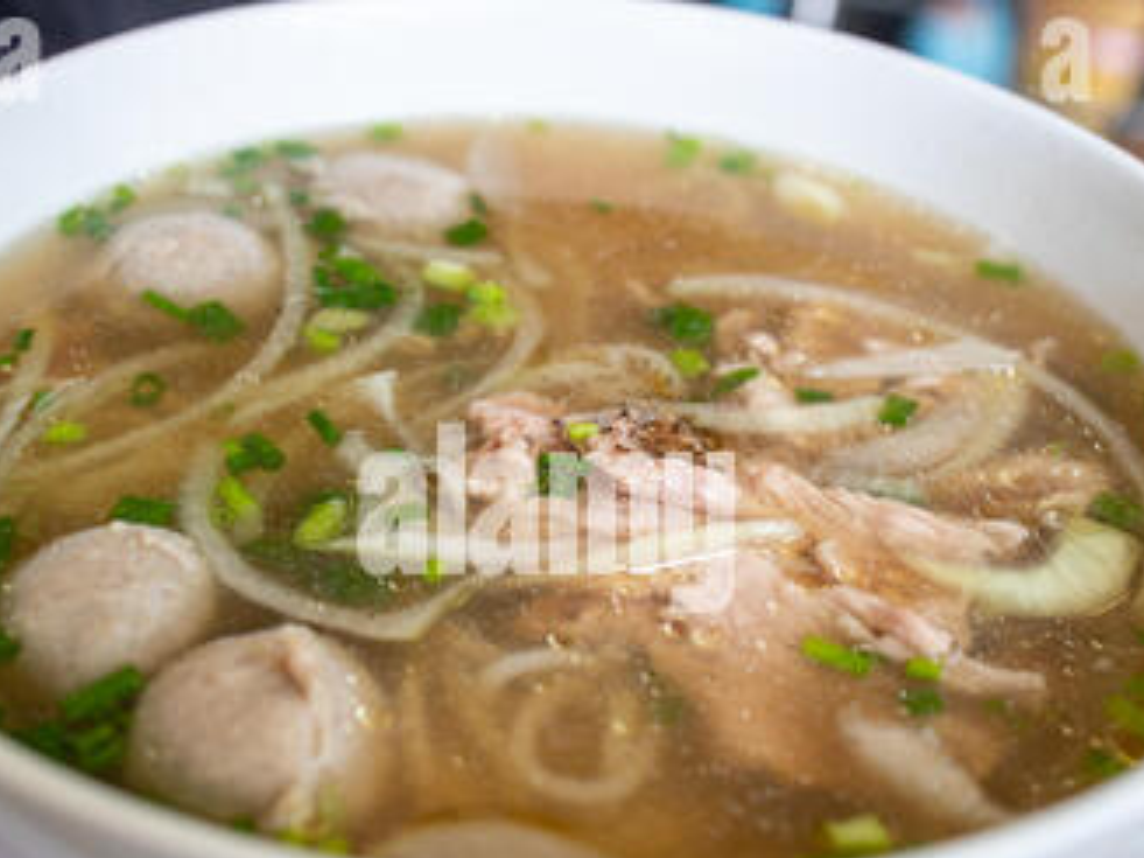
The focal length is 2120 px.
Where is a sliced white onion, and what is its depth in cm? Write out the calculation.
Position in the image: (1051, 579)
Endpoints: (911, 565), (1135, 565)
Size in pixels = 1135 − 911 = 224 px
Real size ≈ 2.9 cm
Distance from the camera = focal length × real size ÷ size in pixels = 2120 × 2.9 ÷ 224 = 27.4 cm
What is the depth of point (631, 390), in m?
0.31
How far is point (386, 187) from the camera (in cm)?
33.6
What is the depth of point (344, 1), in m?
0.34
